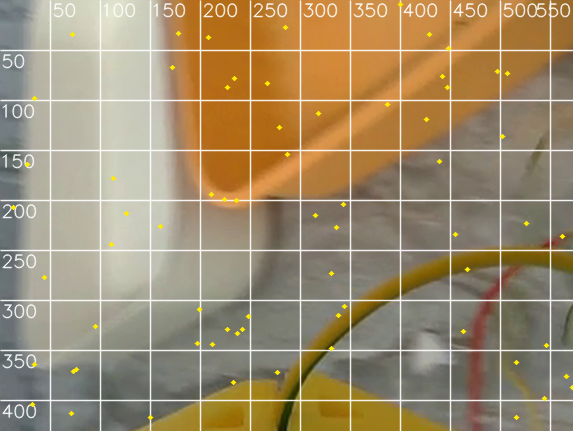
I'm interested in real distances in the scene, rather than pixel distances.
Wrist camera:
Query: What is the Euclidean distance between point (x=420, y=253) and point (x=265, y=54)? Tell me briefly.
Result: roughly 16.4 centimeters
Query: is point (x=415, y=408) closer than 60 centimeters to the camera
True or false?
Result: true
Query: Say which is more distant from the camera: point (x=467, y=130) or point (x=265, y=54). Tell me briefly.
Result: Farther: point (x=265, y=54)
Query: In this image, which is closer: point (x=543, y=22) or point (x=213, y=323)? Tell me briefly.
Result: Point (x=543, y=22) is the nearer one.
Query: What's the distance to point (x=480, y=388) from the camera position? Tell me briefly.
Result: 30.3 centimeters or so.
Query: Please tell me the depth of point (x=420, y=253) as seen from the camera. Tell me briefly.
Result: About 33.6 centimeters.
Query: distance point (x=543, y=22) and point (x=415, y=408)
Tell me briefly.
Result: Around 18.2 centimeters.
